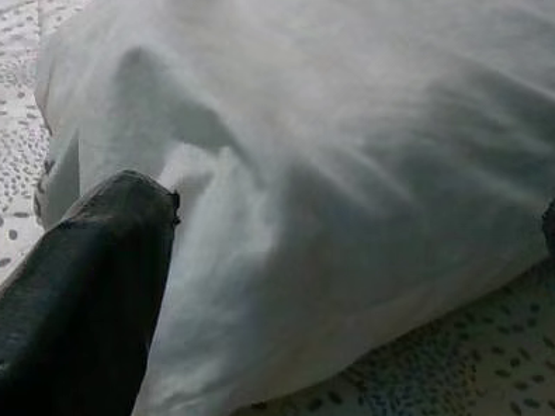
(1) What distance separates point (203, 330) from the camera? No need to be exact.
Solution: 7 in.
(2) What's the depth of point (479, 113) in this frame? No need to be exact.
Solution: 9 in.
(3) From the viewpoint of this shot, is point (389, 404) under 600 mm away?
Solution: Yes.
